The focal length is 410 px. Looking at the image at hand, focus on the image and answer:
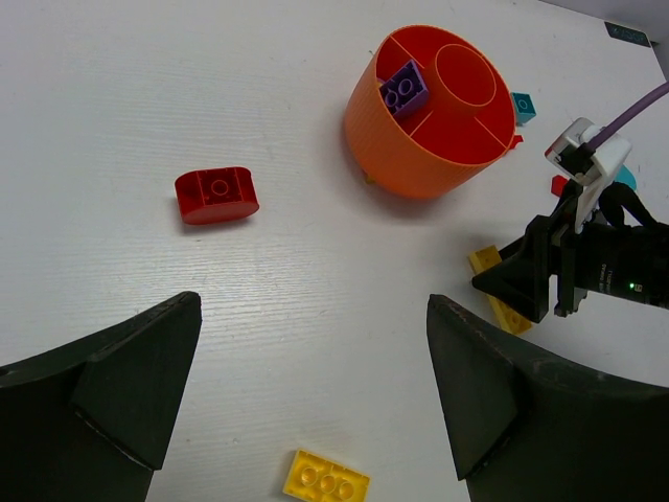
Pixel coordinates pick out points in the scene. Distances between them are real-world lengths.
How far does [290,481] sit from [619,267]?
29.5 cm

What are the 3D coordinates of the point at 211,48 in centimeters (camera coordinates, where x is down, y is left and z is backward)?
(-20.7, 11.5, -40.9)

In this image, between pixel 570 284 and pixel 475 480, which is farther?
pixel 570 284

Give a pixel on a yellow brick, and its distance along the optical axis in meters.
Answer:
[326, 482], 0.308 meters

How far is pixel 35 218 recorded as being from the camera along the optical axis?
31.0cm

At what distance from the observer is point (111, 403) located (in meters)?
0.090

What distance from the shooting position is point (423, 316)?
40.1cm

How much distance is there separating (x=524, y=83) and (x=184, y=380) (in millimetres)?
608

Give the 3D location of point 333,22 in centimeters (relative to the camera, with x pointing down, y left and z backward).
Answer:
(-27.2, -0.9, -47.7)

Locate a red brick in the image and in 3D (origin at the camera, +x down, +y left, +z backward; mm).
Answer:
(216,196), at (-46, 87, -324)

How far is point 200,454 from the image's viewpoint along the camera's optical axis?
0.301 meters

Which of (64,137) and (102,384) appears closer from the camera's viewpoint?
(102,384)

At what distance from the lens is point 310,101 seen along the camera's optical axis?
0.431 m

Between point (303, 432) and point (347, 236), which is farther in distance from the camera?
point (347, 236)

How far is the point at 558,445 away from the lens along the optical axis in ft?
0.208

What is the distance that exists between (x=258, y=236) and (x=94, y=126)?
0.167 m

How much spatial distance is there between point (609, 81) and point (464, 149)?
445mm

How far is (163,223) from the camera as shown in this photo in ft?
1.120

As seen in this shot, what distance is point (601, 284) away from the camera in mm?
324
